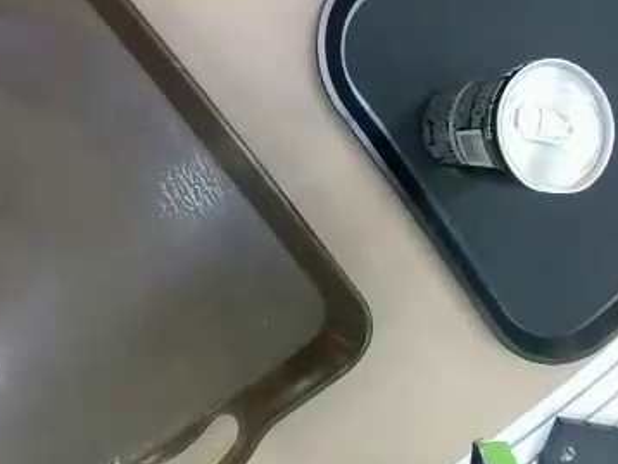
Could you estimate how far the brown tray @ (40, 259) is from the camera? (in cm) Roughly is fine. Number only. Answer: 33
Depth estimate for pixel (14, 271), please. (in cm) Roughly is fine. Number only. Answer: 33
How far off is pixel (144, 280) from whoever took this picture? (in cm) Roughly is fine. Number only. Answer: 34
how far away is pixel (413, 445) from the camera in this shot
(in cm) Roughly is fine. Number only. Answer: 37
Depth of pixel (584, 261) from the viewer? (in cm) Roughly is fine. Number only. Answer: 36
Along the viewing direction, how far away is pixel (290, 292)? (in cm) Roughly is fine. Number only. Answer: 35
